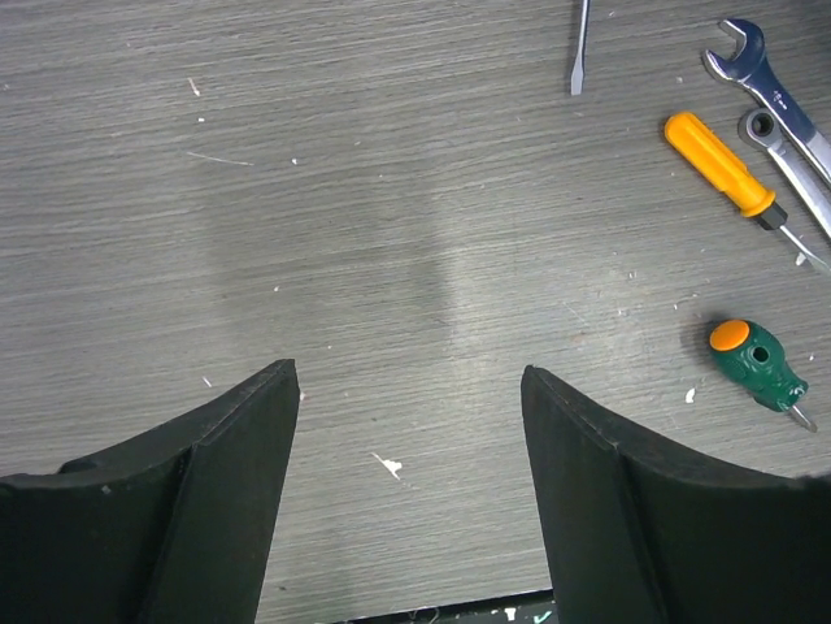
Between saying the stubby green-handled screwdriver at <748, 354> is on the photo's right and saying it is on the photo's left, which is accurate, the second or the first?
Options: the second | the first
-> the first
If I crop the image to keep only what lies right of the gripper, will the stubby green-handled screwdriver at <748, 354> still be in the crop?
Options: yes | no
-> yes
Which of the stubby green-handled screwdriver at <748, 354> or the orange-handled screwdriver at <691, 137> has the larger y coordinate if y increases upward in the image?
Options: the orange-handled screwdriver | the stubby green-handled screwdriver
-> the orange-handled screwdriver
